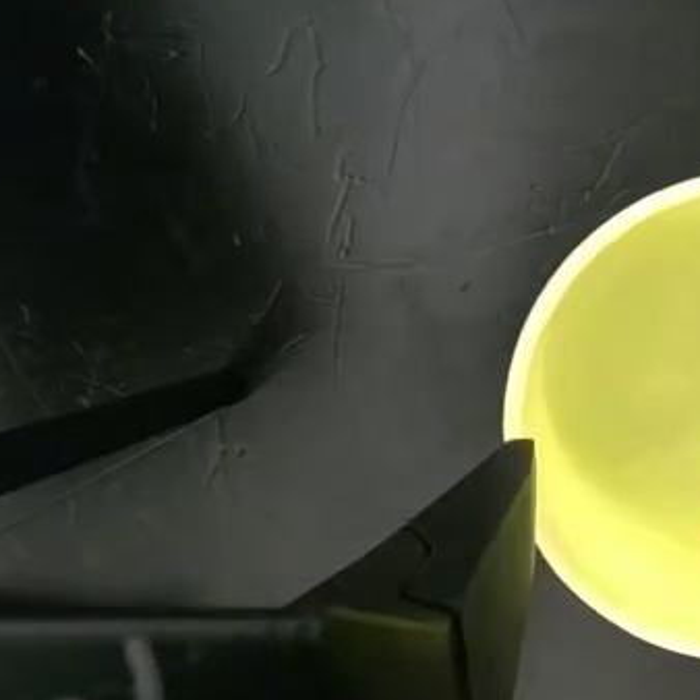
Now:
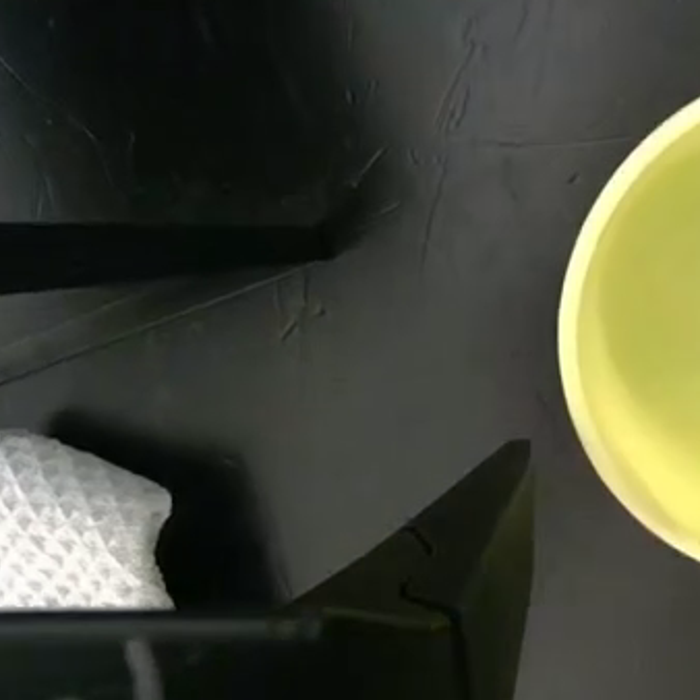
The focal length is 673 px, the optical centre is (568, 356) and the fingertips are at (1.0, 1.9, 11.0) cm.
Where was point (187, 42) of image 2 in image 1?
[72, 212]
